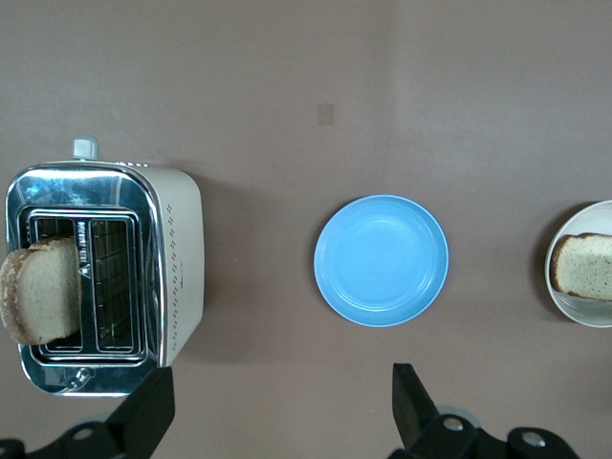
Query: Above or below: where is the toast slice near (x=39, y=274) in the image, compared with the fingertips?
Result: above
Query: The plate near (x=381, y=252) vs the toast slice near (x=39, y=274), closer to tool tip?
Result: the toast slice
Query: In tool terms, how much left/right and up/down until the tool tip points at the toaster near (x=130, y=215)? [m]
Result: left: 0.166m and up: 0.062m
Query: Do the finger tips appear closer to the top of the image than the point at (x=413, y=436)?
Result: yes
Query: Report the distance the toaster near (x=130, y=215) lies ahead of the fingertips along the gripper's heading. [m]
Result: 0.205m
